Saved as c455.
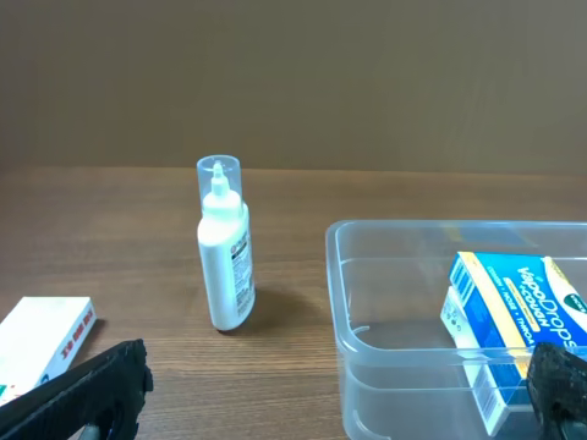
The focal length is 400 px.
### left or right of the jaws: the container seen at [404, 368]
Right

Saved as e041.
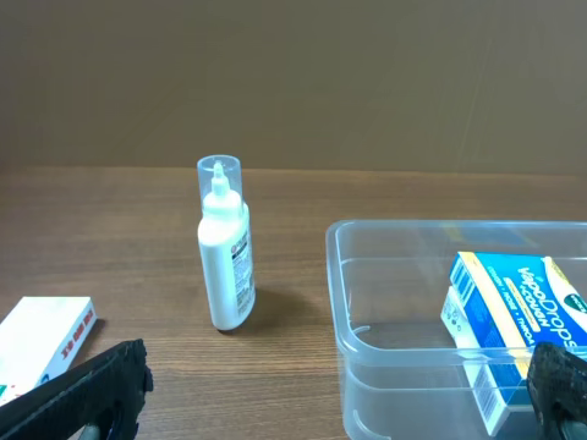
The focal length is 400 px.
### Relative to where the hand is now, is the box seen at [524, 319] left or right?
Right

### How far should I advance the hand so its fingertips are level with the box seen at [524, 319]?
12.7 cm

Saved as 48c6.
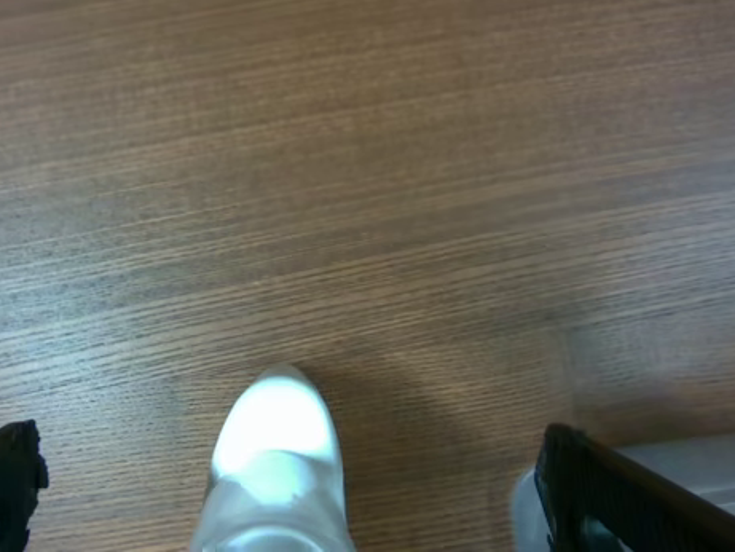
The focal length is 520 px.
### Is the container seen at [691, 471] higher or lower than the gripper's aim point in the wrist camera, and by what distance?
Down 9.5 cm

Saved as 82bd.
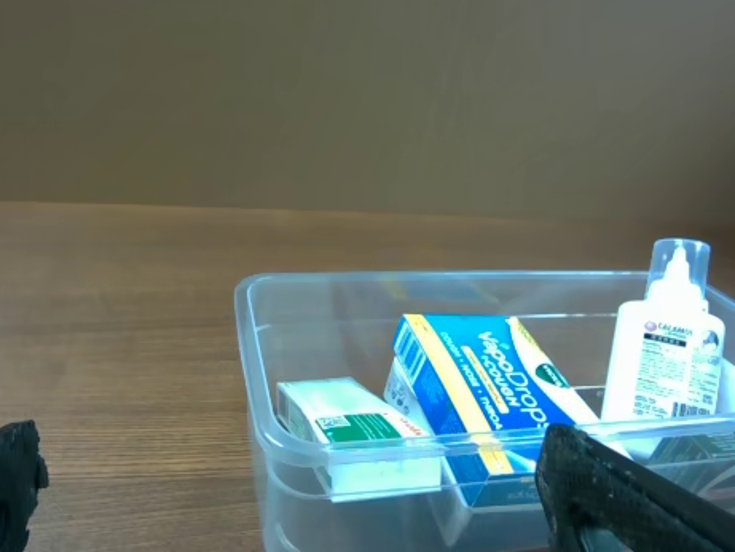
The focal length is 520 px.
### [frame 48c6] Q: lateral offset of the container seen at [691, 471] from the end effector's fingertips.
Right 16.3 cm

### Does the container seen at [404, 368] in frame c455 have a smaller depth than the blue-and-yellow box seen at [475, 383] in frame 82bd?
Yes

